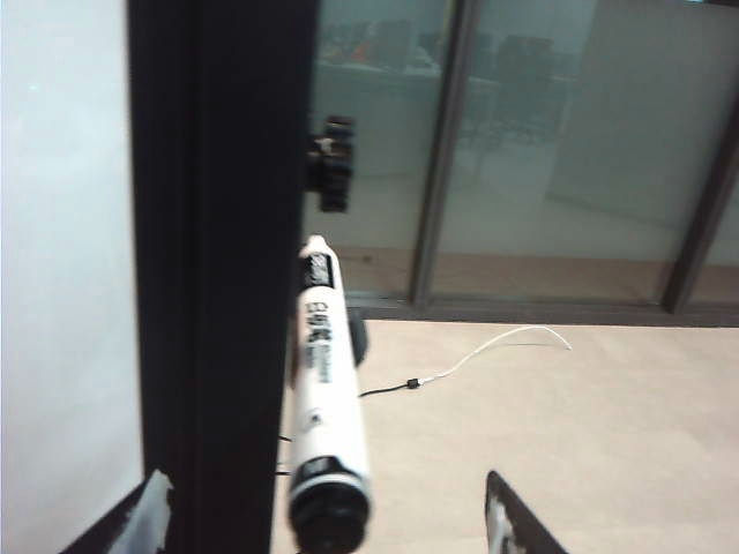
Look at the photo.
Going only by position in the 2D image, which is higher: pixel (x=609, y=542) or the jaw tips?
the jaw tips

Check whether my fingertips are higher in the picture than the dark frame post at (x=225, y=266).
no

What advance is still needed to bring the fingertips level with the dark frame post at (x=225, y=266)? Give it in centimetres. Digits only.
3.2

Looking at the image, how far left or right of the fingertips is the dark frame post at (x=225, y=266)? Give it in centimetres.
2.3 to the left

